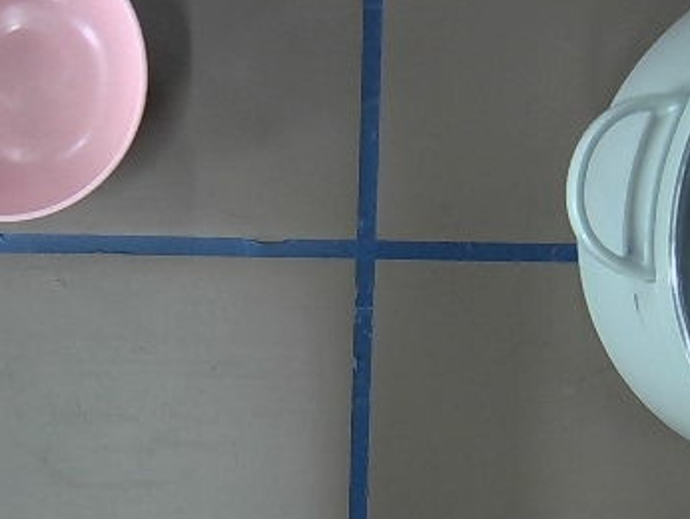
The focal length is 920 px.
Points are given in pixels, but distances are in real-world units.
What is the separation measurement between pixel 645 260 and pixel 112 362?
0.893 feet

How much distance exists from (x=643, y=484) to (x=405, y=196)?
0.668ft

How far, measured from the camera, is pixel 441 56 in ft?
1.574

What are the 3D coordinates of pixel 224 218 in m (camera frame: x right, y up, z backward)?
(-0.063, 0.021, -0.480)

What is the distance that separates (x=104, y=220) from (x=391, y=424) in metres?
0.185

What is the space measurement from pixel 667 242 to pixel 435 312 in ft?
0.514

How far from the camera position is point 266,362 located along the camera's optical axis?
0.486 m

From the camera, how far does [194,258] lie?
18.93 inches

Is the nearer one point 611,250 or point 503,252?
point 611,250

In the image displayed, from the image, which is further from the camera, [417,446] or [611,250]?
[417,446]

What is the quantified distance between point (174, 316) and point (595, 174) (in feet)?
0.727

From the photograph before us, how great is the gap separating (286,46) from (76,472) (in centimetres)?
24.9

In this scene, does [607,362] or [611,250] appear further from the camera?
[607,362]

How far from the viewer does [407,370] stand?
490mm

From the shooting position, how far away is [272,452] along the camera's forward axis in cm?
48.9

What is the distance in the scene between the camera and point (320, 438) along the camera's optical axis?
49.0 cm

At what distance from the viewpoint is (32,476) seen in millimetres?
484

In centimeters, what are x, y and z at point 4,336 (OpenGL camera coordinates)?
(-17.9, -4.0, -47.9)

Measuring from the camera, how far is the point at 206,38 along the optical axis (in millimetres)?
474

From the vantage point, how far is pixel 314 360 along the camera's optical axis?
0.487 m

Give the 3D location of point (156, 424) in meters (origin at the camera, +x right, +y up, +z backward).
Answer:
(-0.101, -0.088, -0.486)
